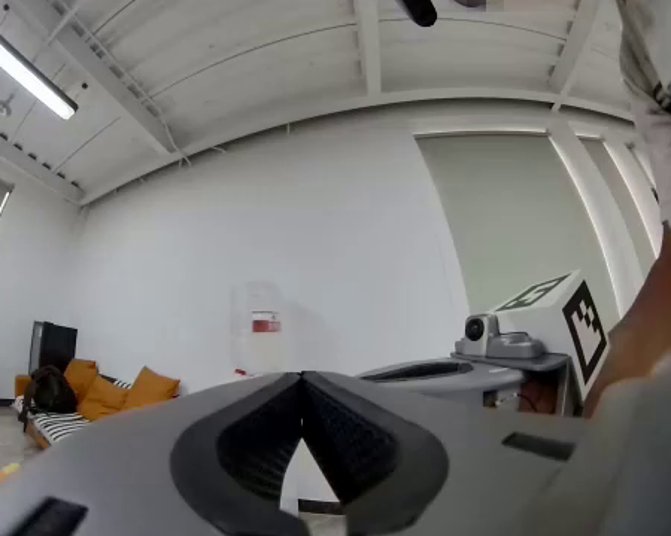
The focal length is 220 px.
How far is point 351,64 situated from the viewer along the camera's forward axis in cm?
146.6

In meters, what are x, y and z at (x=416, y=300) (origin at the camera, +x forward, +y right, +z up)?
(1.268, 0.463, -0.183)

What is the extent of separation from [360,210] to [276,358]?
1048 mm

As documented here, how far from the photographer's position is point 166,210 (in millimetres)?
1779

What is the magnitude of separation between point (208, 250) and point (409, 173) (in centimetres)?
161.4

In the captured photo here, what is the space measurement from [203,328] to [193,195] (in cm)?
125.7

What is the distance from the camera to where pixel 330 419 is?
0.269 ft

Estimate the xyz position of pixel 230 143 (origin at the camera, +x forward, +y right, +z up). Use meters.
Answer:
(1.936, -1.042, 1.279)

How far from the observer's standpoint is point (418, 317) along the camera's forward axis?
4.059 feet

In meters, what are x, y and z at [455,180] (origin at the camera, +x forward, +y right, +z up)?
(1.609, 0.943, 0.658)

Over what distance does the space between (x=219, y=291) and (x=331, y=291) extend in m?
0.78

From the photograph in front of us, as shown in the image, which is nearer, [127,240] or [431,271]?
[431,271]

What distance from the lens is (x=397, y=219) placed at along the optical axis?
4.707 feet

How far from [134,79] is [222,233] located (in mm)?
1652

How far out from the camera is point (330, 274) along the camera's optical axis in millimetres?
1372

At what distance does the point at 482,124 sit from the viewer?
5.587 ft

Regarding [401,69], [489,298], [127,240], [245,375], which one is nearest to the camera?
[245,375]

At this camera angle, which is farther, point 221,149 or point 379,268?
point 221,149

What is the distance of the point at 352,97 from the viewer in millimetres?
1623

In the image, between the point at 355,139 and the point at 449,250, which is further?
the point at 355,139

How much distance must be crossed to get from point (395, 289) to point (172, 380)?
1.57 metres

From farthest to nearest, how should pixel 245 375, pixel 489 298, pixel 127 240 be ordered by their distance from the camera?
pixel 127 240
pixel 489 298
pixel 245 375

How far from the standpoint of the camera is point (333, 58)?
1.40 m
